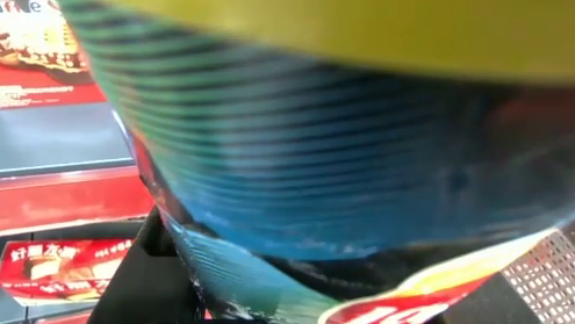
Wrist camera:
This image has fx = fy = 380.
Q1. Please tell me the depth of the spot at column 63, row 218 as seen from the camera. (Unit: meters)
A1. 0.271 metres

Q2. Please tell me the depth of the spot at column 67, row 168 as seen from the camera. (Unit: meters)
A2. 0.262 metres

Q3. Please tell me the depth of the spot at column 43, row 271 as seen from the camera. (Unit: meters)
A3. 0.489 metres

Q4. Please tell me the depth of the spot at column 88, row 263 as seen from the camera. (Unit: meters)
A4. 0.506 metres

